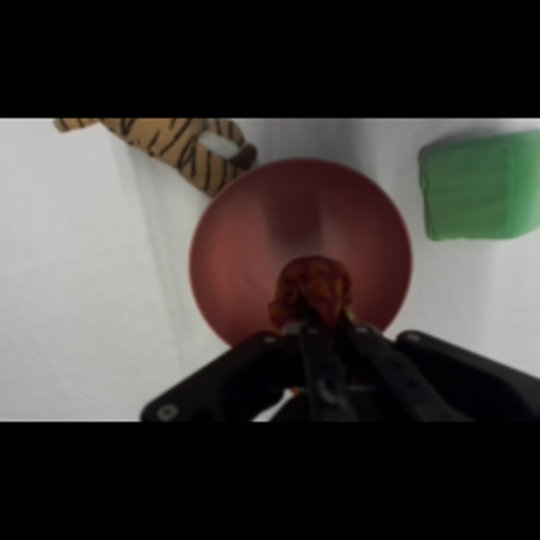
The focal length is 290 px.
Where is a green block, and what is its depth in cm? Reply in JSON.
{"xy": [488, 189], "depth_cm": 22.0}
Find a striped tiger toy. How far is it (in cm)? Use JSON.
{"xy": [210, 155], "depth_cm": 21.0}
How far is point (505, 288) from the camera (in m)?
0.281
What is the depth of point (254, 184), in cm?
22.7
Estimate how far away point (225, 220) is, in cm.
24.3
